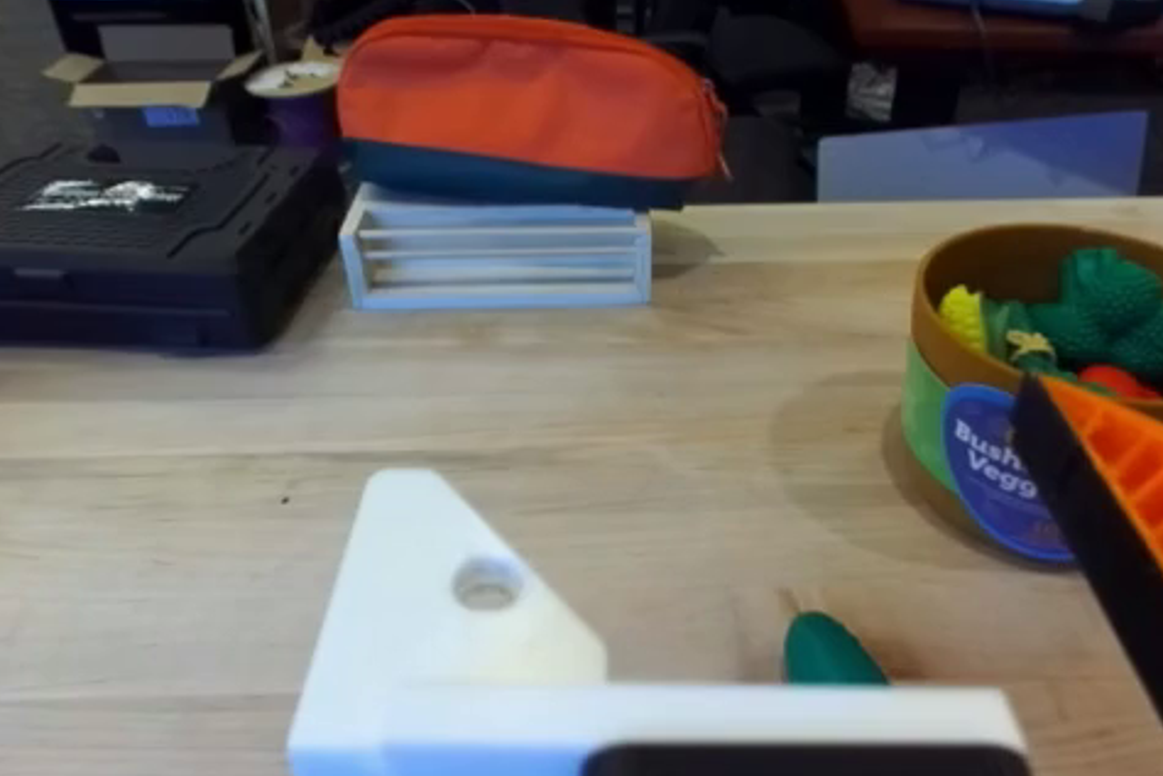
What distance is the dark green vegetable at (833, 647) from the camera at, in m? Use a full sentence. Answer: The dark green vegetable at (833, 647) is at a depth of 0.315 m.
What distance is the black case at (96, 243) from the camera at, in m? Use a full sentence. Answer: The black case at (96, 243) is at a depth of 0.479 m.
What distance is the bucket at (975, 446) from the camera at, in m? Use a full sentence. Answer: The bucket at (975, 446) is at a depth of 0.356 m.
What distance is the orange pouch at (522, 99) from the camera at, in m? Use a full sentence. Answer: The orange pouch at (522, 99) is at a depth of 0.515 m.
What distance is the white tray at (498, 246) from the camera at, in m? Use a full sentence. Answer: The white tray at (498, 246) is at a depth of 0.539 m.
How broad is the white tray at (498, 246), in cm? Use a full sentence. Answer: From the image, the width of the white tray at (498, 246) is estimated at 6.0 cm.
